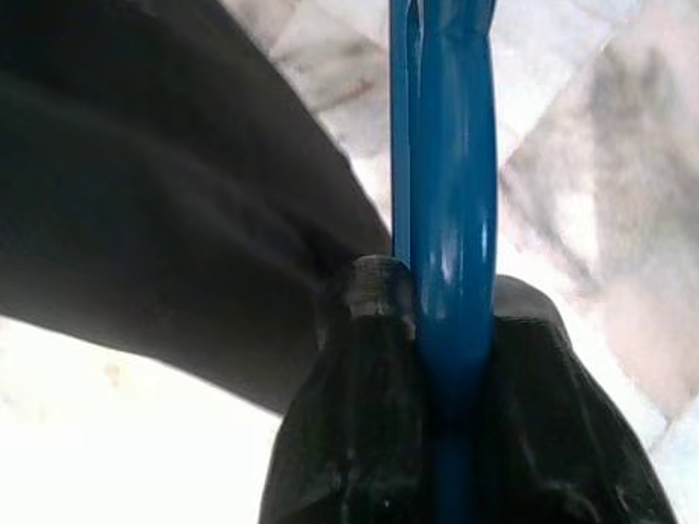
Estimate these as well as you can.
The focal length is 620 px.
So how far away from us is the spot at pixel x=26, y=444 in this picture? Use cm. Reply in plain English.
Answer:
The spot at pixel x=26, y=444 sits about 78.0cm away.
For this image, determine the depth of the spot at pixel x=130, y=405. Use cm. Reply in plain English.
Answer:
The spot at pixel x=130, y=405 sits about 75.8cm away.
What's the distance to the spot at pixel x=438, y=38 from the camera position? Use cm. Reply in plain English.
Answer:
It's 6.5cm away.
Could you check if the spot at pixel x=344, y=59 is closer to the camera than 110cm?
Answer:
yep
How far is the spot at pixel x=460, y=12 from me, looking through this camera? Use cm. Reply in plain English.
Answer:
That's 6.3cm.
